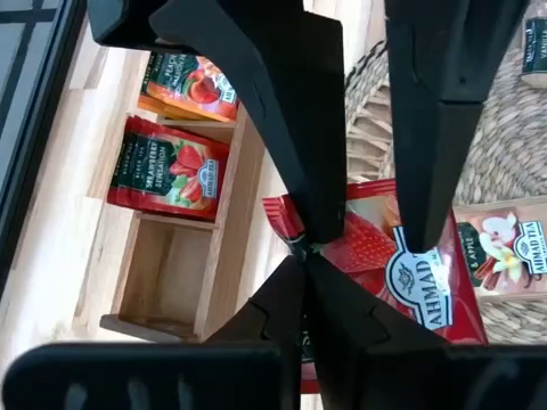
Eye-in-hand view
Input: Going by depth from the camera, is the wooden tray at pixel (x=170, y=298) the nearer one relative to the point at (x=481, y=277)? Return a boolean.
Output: false
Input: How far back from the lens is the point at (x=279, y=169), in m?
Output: 0.100 m
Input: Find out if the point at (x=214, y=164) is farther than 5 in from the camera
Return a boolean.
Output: true
